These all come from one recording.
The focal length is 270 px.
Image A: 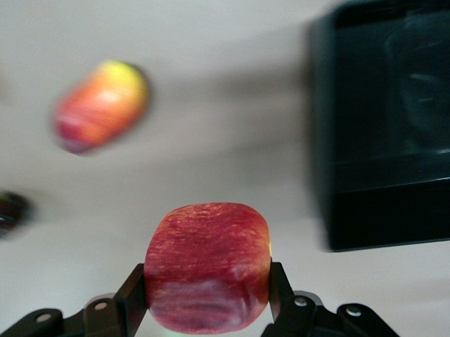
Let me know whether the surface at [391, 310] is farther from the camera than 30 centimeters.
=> Yep
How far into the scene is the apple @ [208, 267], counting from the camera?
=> ~12.6 centimeters
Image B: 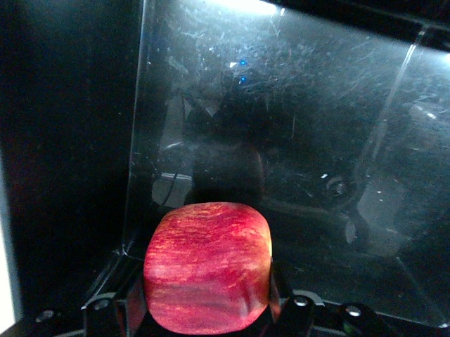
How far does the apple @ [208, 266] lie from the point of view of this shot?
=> ~12.5 centimeters
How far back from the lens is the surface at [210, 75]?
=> ~17.0 centimeters
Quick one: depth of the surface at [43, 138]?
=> ~10.8 centimeters
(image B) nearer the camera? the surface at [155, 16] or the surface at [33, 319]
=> The surface at [33, 319]
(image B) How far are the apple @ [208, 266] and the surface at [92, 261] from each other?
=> ~10.0 centimeters
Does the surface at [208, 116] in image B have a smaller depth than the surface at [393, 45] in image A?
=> Yep
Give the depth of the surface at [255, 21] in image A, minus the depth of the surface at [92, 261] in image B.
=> 10.1 centimeters
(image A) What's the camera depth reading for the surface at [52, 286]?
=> ~48.8 centimeters
